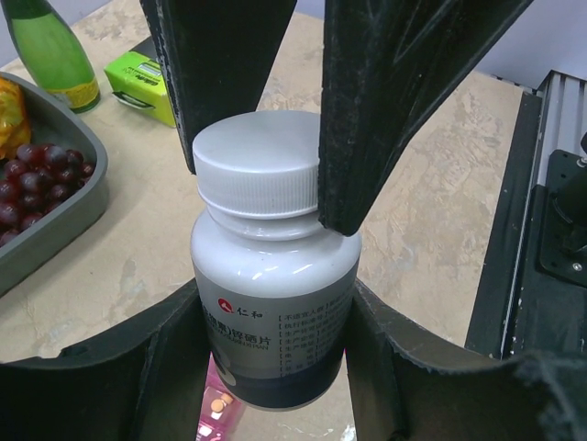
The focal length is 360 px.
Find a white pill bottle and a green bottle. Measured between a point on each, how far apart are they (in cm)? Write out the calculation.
White pill bottle: pixel (276, 275), depth ≈ 8.8 cm
Green bottle: pixel (53, 57), depth ≈ 41.4 cm
Gap in the image plane ≈ 35.0 cm
Depth gap = 41.4 - 8.8 = 32.6 cm
Straight-line distance = sqrt(gap in the image plane^2 + depth gap^2) = sqrt(35.0^2 + 32.6^2) = 47.8 cm
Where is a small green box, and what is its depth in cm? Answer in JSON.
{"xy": [135, 77], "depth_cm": 44.1}
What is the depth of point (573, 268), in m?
0.383
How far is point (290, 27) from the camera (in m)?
0.617
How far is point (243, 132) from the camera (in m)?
0.092
